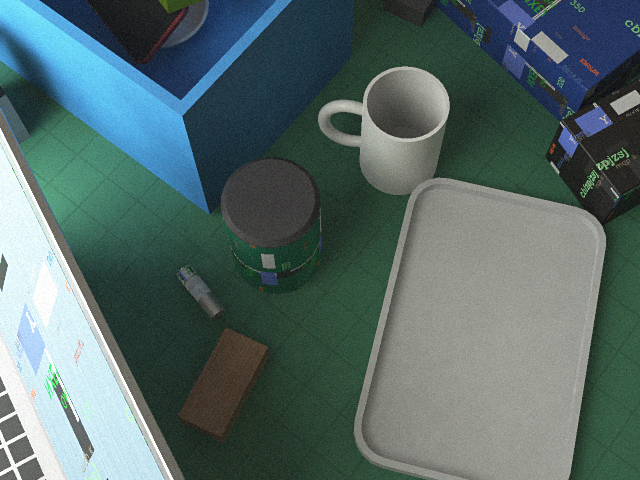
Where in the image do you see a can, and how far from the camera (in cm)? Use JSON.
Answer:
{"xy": [273, 224], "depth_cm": 71.1}

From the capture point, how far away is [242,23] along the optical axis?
905mm

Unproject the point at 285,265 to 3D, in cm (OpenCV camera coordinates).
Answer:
(-2.6, 2.0, 74.6)

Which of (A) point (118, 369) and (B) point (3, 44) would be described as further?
(B) point (3, 44)

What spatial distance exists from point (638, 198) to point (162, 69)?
432 millimetres

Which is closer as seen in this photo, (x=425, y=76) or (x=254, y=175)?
(x=254, y=175)

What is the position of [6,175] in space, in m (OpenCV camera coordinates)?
(-0.213, -0.044, 0.664)

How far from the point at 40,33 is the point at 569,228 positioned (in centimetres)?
45.6

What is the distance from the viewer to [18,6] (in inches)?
28.70

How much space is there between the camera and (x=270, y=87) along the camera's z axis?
2.552ft

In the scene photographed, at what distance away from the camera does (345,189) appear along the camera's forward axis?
84.3 centimetres

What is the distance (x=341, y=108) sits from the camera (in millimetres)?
780

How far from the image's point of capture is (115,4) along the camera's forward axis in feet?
2.834

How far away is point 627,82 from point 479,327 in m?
0.274

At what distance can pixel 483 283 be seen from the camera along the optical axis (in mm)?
805

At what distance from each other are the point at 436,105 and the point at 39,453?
41.6 centimetres

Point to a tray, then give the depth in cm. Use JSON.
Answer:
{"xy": [482, 337], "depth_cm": 78.8}

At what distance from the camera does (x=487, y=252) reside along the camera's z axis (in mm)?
816

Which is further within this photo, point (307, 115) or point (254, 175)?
point (307, 115)
